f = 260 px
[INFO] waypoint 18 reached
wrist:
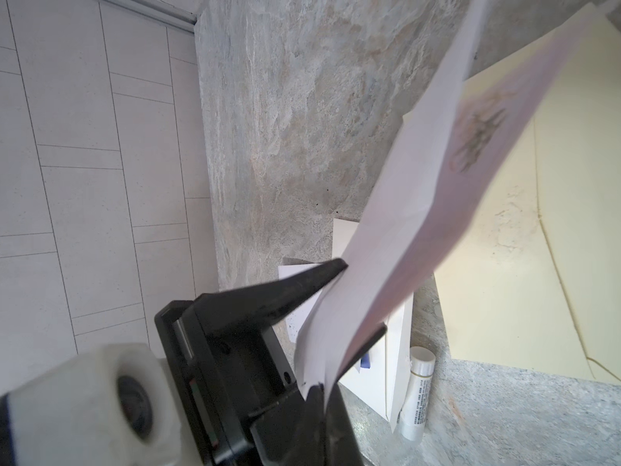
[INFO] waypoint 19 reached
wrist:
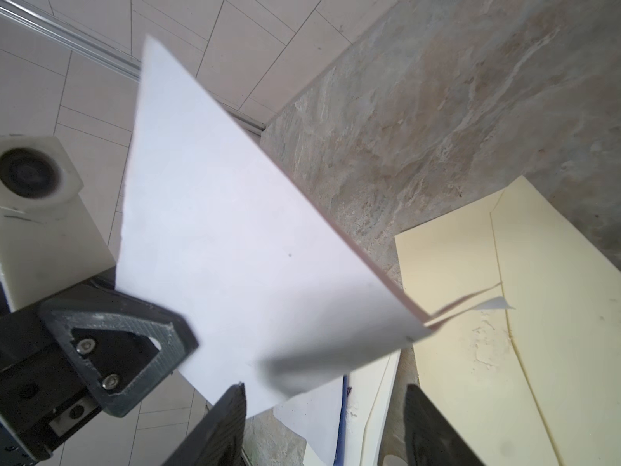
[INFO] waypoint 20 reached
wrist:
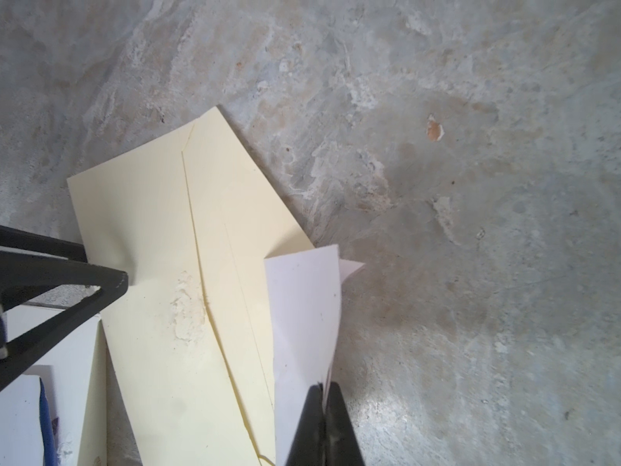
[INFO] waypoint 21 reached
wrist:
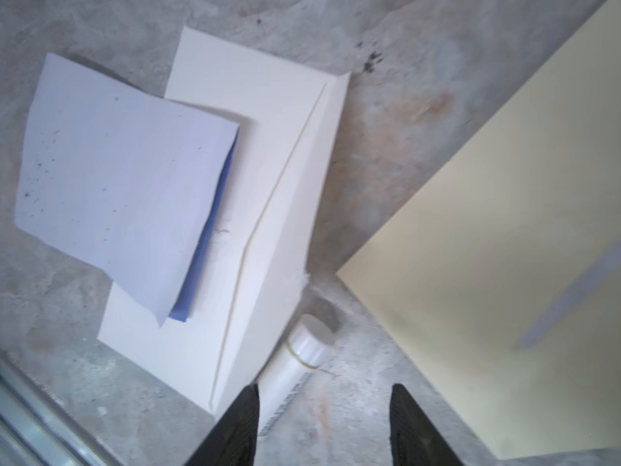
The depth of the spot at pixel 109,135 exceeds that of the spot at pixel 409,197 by 43 mm.
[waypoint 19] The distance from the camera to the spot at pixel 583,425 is 148 mm.
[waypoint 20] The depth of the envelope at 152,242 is 185 mm.
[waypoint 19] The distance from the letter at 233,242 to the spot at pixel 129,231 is 48 mm.
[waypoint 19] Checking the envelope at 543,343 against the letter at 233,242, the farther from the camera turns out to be the envelope.
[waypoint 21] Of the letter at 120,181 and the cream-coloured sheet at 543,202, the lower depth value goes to the cream-coloured sheet.
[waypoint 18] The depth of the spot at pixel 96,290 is 601 mm.
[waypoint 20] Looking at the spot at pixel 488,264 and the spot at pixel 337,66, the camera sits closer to the spot at pixel 488,264.
